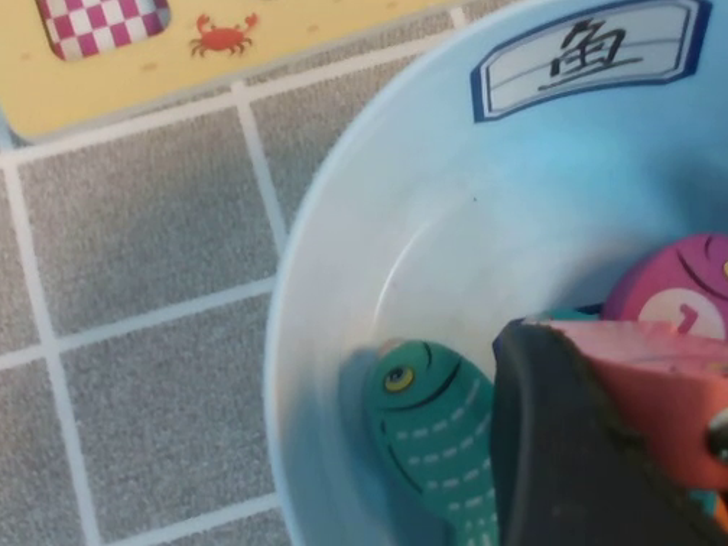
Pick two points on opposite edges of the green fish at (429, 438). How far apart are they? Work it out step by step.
Real size ≈ 2.8 cm
Edges: (427, 341), (432, 512)
Size in the image = √((432 - 427)² + (512 - 341)²) = 171 px
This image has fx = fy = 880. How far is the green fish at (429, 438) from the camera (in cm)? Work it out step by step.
Distance = focal length · real size / size in the image = 880 · 2.8 / 171 = 14.4 cm
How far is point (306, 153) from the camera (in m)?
0.176
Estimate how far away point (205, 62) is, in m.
0.175
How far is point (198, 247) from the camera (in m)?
0.172
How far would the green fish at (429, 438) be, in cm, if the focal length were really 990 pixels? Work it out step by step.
Distance = focal length · real size / size in the image = 990 · 2.8 / 171 = 16.2 cm
